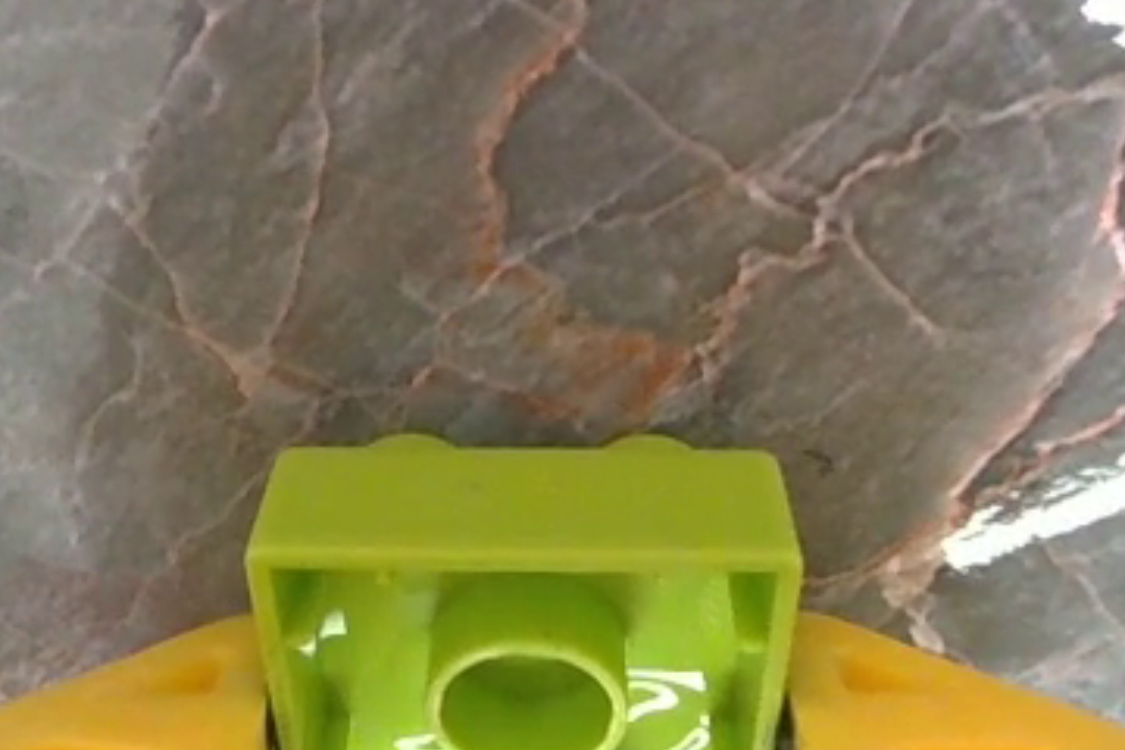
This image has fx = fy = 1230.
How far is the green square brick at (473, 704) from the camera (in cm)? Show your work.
Physical span ≈ 3.2 cm
Opposite edges: (273, 704), (779, 704)
Span in pixels = 779 - 273 = 506 px
Depth = focal length · physical span / span in pixels = 1230 · 3.2 / 506 = 7.8 cm
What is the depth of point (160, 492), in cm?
8.5
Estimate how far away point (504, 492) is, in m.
0.075
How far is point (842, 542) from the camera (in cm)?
8.6
